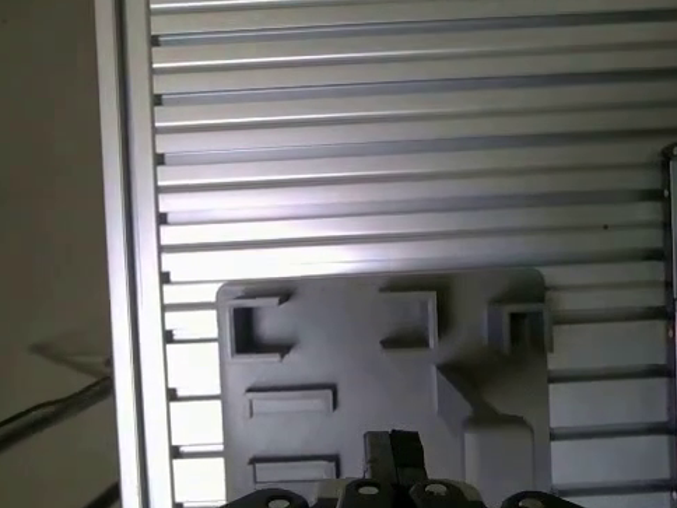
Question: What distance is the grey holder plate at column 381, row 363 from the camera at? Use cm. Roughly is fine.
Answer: Around 36 cm

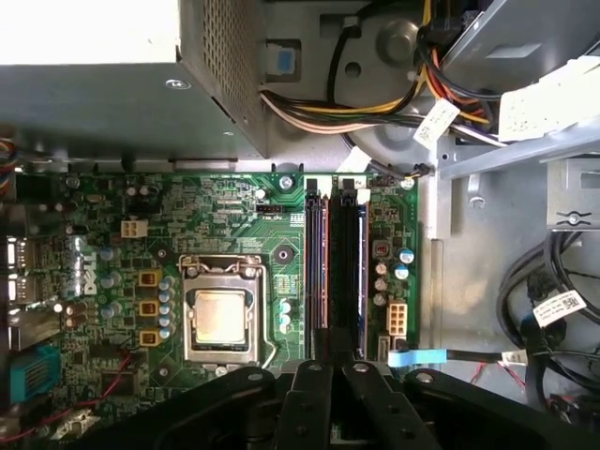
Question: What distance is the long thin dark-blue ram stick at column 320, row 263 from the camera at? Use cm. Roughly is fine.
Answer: Around 22 cm

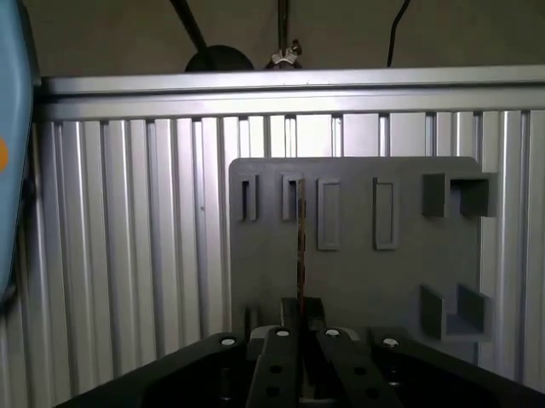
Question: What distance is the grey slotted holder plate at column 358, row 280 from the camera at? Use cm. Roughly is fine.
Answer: Around 28 cm

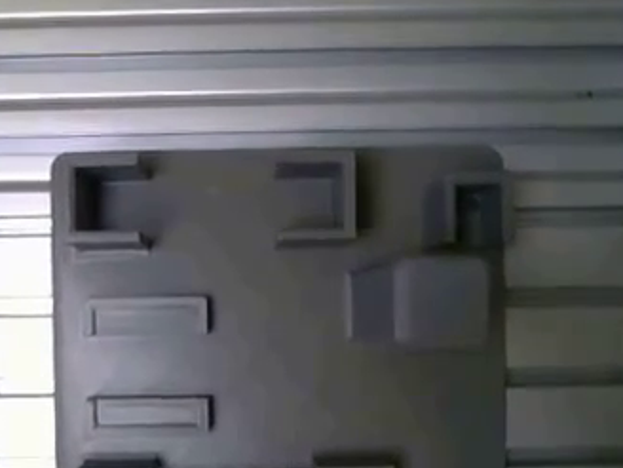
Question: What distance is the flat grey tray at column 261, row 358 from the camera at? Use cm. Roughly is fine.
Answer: Around 35 cm

